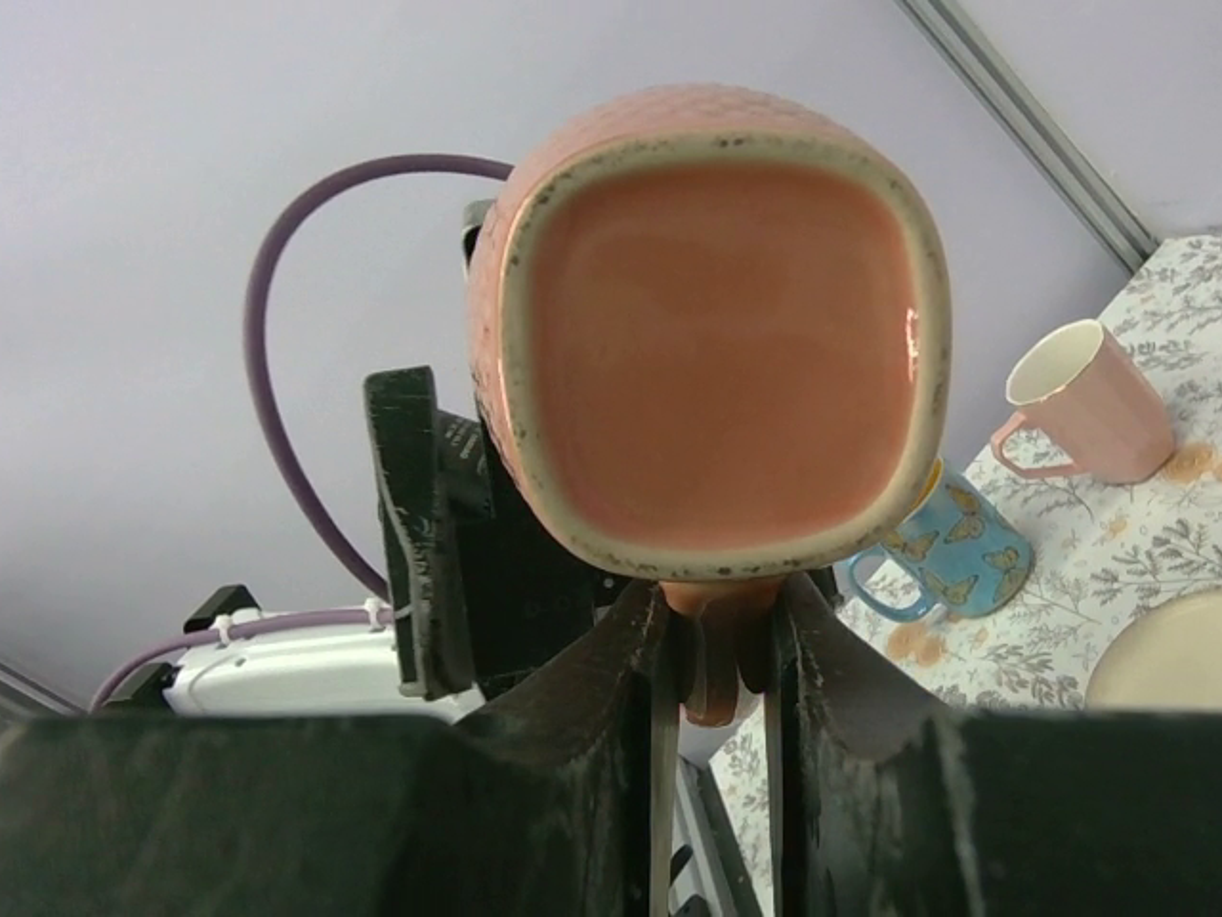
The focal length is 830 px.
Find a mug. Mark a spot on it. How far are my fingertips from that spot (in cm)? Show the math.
Where the fingertips would meet: at (723, 569), depth ≈ 14.9 cm
Mug: at (1081, 396), depth ≈ 57.6 cm
Forward = object depth - fingertip depth = 57.6 - 14.9 = 42.7 cm
Right of the fingertips ≈ 24.8 cm
Down from the fingertips ≈ -6.8 cm
Total distance = √(forward² + right² + down²) = √(42.7² + 24.8² + (-6.8)²) = 49.8 cm
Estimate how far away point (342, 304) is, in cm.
73.4
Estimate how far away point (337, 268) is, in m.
0.727
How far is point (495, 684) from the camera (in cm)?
26.4
